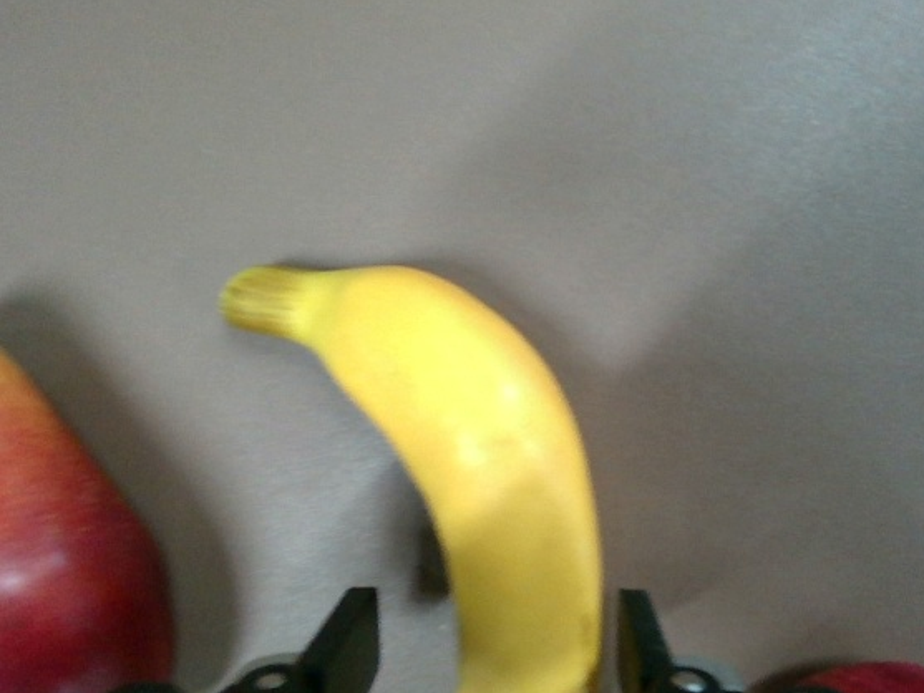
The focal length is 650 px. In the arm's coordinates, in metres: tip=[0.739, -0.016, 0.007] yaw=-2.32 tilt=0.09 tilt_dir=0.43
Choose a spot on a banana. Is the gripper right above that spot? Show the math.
Banana: at (470, 407)
Where the gripper would land: (495, 641)
Offset right in the picture ~ 0.001 m
Offset up in the picture ~ 0.062 m
Picture right, in the arm's axes = (cos(yaw), sin(yaw)) = (cos(-2.32), sin(-2.32)) = (-0.681, -0.732)
Picture up, in the arm's axes = (-sin(yaw), cos(yaw)) = (0.732, -0.681)
Move = offset right * picture right + offset up * picture up = 0.001 * (-0.681, -0.732) + 0.062 * (0.732, -0.681) = (0.045, -0.043) m
Target = tip + move = (0.739, -0.016) + (0.045, -0.043) = (0.784, -0.059) m
Length of the move = sqrt(0.045**2 + (-0.043)**2) = 0.062 m
Lined up (within 0.02 m)? 0.062 >= 0.02, so no
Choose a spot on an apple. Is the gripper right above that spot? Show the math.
Apple: at (87, 614)
Where the gripper would land: (495, 641)
Offset right in the picture ~ -0.084 m
Offset up in the picture ~ 0.019 m
Picture right, in the arm's axes = (cos(yaw), sin(yaw)) = (cos(-2.32), sin(-2.32)) = (-0.681, -0.732)
Picture up, in the arm's axes = (-sin(yaw), cos(yaw)) = (0.732, -0.681)
Move = offset right * picture right + offset up * picture up = -0.084 * (-0.681, -0.732) + 0.019 * (0.732, -0.681) = (0.071, 0.049) m
Target = tip + move = (0.739, -0.016) + (0.071, 0.049) = (0.810, 0.033) m
Length of the move = sqrt(0.071**2 + 0.049**2) = 0.086 m
Lined up (within 0.02 m)? 0.086 >= 0.02, so no
